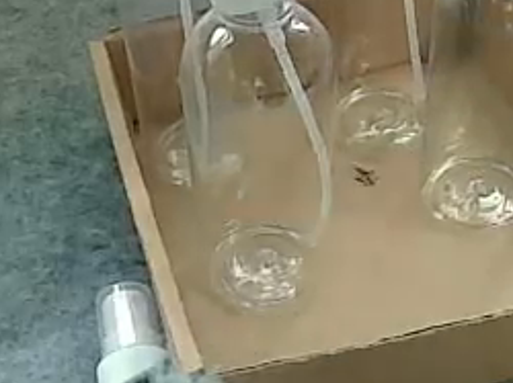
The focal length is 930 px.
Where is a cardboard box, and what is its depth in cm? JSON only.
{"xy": [423, 287], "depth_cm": 29.0}
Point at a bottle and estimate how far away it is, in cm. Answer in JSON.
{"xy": [259, 66], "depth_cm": 22.9}
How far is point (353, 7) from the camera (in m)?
0.335
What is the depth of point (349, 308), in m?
0.287
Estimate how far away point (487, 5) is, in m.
0.255
